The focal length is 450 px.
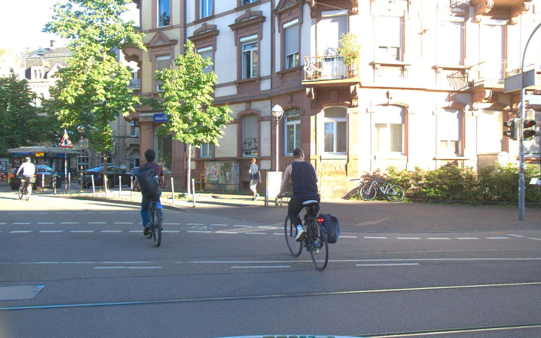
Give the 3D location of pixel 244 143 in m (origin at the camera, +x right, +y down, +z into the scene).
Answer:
(-1.59, -1.10, 23.44)

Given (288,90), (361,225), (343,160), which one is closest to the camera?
(361,225)

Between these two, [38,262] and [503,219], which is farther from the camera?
[503,219]

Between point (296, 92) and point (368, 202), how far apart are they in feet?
18.4

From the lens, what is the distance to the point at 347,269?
693 cm

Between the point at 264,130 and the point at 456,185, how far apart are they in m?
9.25

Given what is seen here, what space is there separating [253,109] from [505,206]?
12.1 metres

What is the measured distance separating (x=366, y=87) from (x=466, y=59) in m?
4.99

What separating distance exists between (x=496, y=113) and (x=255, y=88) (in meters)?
11.2

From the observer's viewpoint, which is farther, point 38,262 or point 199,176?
point 199,176

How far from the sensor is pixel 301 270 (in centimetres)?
682

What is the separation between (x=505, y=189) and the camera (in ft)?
54.4

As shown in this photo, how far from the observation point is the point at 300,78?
19992 mm

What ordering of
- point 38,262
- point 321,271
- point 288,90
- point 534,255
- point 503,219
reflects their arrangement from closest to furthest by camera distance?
point 321,271
point 38,262
point 534,255
point 503,219
point 288,90

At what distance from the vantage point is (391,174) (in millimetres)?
18101

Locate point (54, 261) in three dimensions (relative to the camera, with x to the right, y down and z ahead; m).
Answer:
(-3.50, 1.45, 7.23)

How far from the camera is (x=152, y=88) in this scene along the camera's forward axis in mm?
27200

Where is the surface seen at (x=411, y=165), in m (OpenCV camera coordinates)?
(5.78, -0.03, 19.25)

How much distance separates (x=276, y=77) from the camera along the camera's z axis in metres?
21.5

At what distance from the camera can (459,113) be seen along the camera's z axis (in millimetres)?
20052

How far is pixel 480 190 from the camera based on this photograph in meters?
16.9

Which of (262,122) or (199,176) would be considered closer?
(262,122)

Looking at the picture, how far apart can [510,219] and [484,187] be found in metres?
2.75
